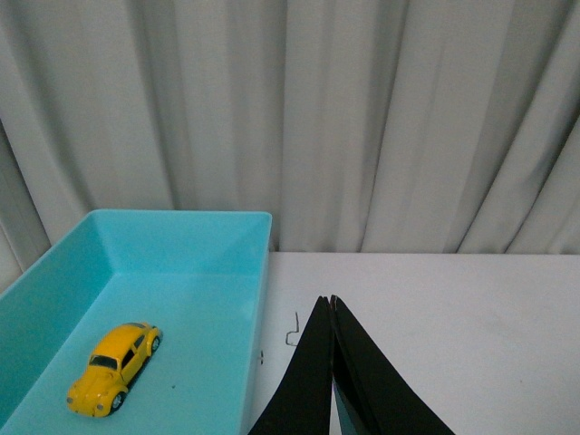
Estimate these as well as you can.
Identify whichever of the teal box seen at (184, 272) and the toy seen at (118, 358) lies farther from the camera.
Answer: the teal box
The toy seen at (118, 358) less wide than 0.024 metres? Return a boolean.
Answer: false
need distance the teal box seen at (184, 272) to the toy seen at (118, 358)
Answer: about 19 centimetres
